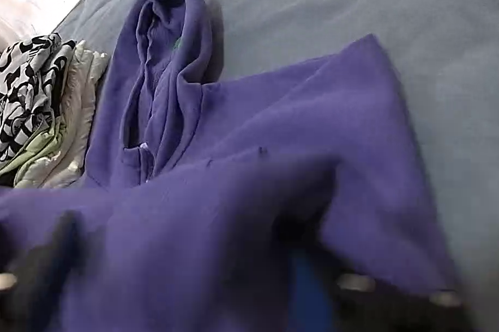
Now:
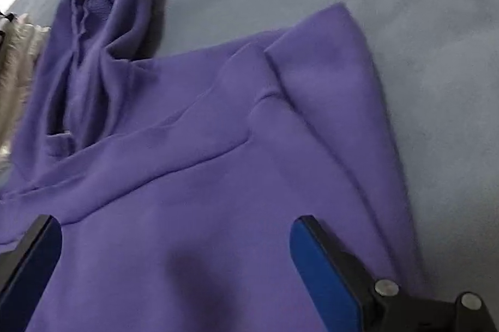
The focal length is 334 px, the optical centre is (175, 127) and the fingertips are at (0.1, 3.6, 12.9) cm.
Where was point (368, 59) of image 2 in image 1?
[395, 80]
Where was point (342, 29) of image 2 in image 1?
[374, 56]
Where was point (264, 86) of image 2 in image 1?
[317, 104]
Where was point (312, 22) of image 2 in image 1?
[349, 50]
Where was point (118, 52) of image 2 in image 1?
[189, 76]
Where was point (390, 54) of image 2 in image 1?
[410, 73]
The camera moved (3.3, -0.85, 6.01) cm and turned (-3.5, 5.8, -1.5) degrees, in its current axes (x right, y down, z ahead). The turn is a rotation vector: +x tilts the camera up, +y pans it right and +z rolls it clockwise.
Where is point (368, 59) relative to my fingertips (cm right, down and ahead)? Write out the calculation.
Match in image 1: (395, 80)
Lens distortion: too large to triangulate
Depth by eye ≈ 15.8 cm
Right of the camera ≈ 10.6 cm
Down from the camera ≈ -3.7 cm
Offset = (right, down, depth) − fingertips = (10.6, -3.7, 15.8) − (0.1, 3.6, 12.9) = (10.5, -7.3, 2.9) cm
Between the fingers? no
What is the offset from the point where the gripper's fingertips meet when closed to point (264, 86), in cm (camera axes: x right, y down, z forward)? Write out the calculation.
Match in image 1: (317, 104)
Lens distortion: too large to triangulate
Depth by eye ≈ 18.1 cm
Right of the camera = (x − centre x) × depth / focal length = (264 − 175) × 18.1 / 334 = 4.8 cm
Down from the camera = (y − centre y) × depth / focal length = (86 − 127) × 18.1 / 334 = -2.2 cm
Offset = (right, down, depth) − fingertips = (4.8, -2.2, 18.1) − (0.1, 3.6, 12.9) = (4.7, -5.8, 5.2) cm
Between the fingers? no
